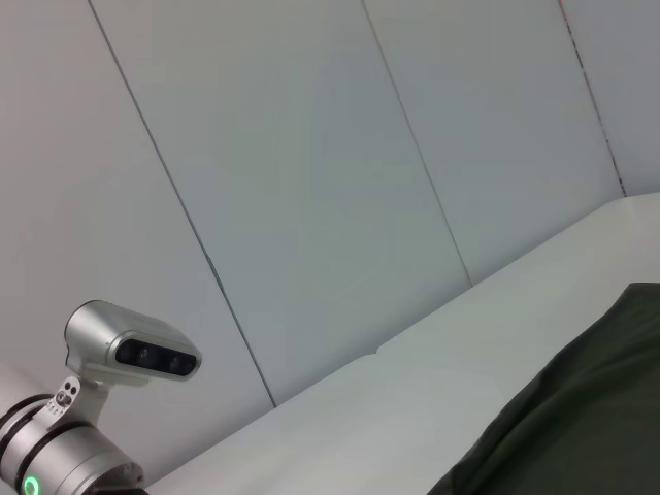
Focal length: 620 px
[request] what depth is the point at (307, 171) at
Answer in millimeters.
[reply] The camera is 929 mm from the point at (307, 171).
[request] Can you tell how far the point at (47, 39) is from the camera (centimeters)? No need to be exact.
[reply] It's about 77 cm away.
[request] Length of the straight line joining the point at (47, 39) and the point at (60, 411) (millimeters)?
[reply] Around 518 mm.
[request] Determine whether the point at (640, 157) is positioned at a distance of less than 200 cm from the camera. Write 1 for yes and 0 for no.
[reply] 1
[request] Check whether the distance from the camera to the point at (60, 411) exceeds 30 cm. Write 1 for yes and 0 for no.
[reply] 1
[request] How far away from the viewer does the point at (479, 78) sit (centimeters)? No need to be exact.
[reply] 106 cm from the camera.
